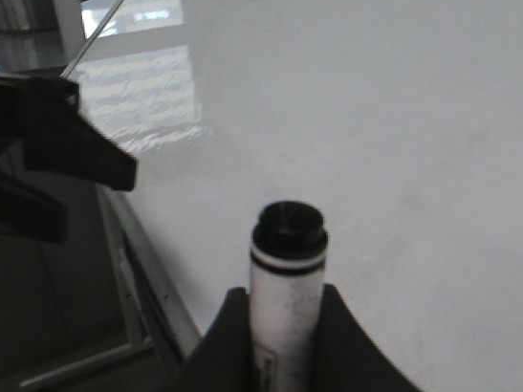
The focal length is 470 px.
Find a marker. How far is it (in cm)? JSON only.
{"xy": [289, 235], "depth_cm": 7.8}
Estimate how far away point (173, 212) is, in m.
0.455
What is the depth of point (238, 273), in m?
0.370
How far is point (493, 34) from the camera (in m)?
0.315
